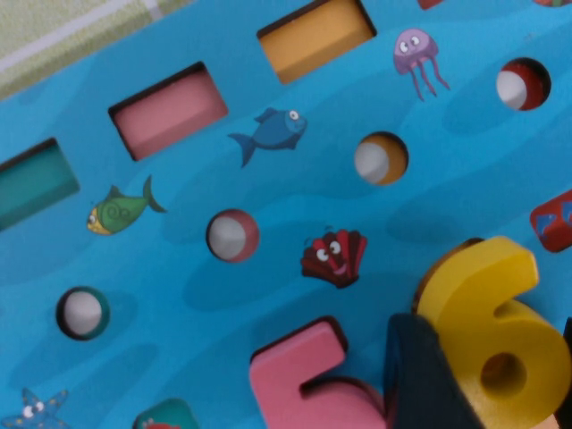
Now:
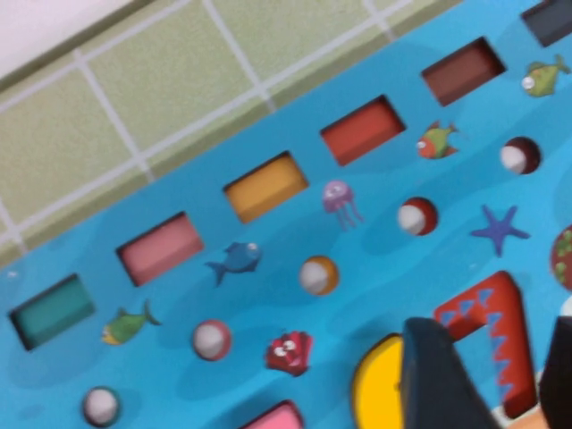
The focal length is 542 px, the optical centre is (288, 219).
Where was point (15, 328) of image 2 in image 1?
out of view
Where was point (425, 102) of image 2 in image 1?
out of view
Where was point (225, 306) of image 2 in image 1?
[253, 192]
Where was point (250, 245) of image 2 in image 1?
[291, 113]
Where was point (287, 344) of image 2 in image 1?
[332, 246]
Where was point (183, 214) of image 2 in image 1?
[201, 66]
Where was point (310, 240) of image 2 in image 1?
[372, 111]
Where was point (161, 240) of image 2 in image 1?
[169, 102]
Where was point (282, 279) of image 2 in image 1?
[331, 161]
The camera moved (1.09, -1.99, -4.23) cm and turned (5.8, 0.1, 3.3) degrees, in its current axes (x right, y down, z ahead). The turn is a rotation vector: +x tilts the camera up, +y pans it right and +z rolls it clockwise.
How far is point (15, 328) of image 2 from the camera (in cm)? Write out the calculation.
Same point in image 1: out of view, so can't triangulate
Estimated depth ≈ 17.1 cm
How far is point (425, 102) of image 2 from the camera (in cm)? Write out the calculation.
Same point in image 1: out of view, so can't triangulate
Estimated depth ≈ 17.6 cm
